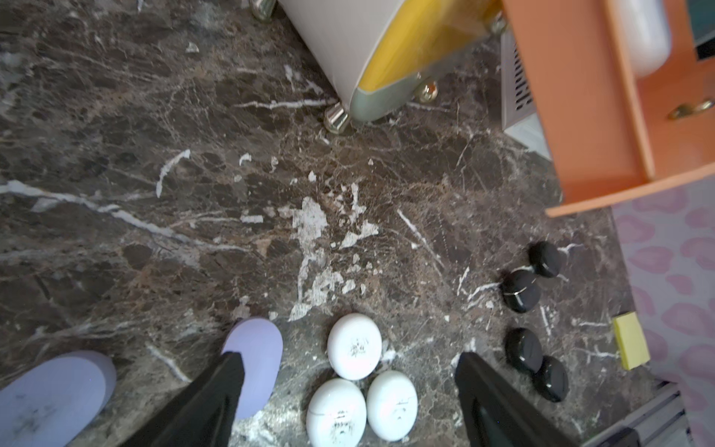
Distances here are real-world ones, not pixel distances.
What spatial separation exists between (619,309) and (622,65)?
562mm

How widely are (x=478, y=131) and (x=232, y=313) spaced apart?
1.262ft

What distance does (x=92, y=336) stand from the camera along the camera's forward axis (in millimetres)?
160

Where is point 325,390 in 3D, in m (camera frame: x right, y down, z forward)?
(-0.019, 0.126, 0.200)

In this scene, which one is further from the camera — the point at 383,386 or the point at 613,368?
the point at 613,368

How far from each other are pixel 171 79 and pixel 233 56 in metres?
0.059

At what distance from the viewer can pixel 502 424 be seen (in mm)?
72

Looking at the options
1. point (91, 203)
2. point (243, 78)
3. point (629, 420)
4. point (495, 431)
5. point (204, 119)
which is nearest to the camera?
point (495, 431)

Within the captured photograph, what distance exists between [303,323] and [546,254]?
34.7 centimetres

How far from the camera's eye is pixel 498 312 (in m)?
0.316

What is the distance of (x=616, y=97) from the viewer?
0.094m

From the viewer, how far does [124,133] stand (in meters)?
0.188

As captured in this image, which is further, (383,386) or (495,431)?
(383,386)

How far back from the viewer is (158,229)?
0.186 m

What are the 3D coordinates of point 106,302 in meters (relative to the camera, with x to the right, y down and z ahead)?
(-0.162, 0.050, 0.166)

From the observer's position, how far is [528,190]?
1.298 ft

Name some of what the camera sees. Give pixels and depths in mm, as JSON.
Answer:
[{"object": "grey-green drawer", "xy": [368, 104], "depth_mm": 191}]

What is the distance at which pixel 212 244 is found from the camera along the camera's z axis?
19.9 cm
